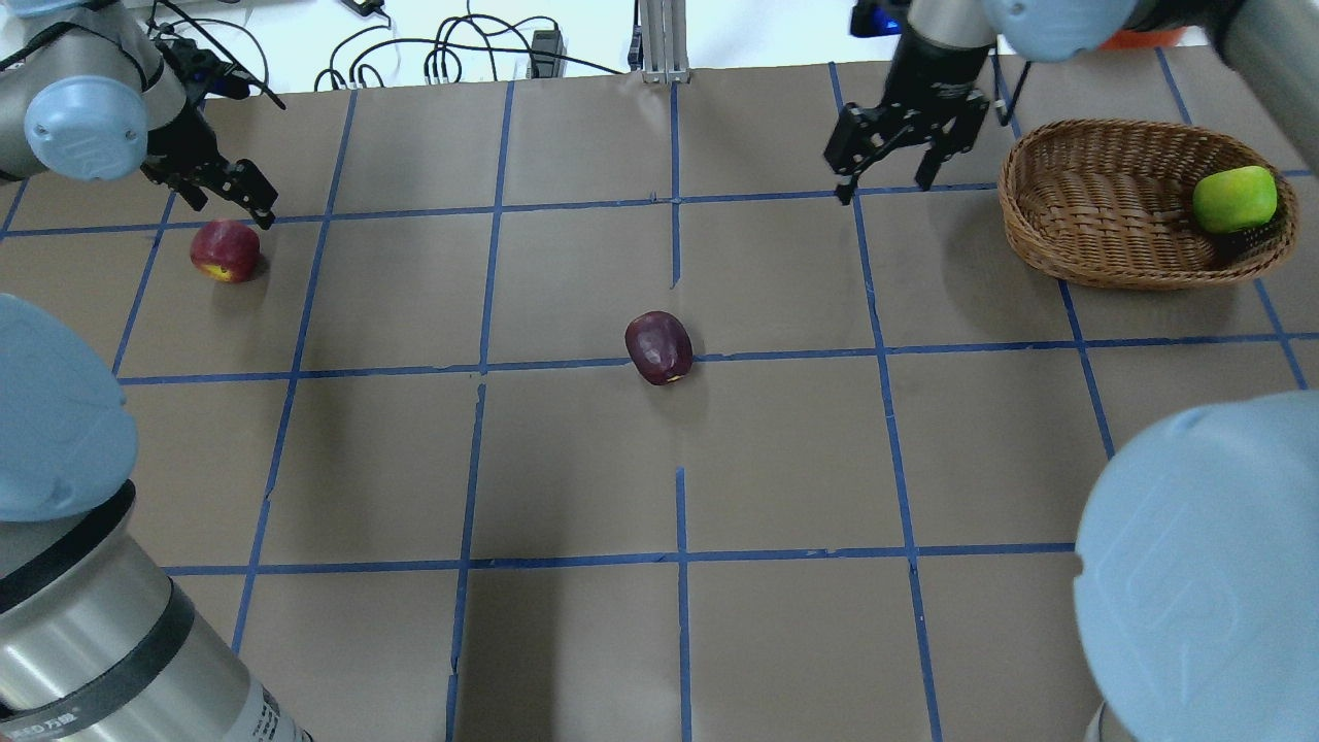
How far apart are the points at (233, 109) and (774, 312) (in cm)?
87.8
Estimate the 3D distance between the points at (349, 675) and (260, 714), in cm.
35.7
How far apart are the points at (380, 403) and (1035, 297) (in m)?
0.82
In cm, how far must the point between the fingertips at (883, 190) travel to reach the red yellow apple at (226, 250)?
79.8
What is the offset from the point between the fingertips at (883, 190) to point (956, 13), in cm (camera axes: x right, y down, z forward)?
0.0, -8.9, -18.4
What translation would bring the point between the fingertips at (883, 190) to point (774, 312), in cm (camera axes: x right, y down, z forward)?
-8.6, 11.2, 16.7
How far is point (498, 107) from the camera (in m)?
1.07
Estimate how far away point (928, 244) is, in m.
0.94
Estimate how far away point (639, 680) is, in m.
0.74
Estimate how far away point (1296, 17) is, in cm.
37.5
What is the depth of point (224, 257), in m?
0.91
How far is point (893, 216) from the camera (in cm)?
95.1
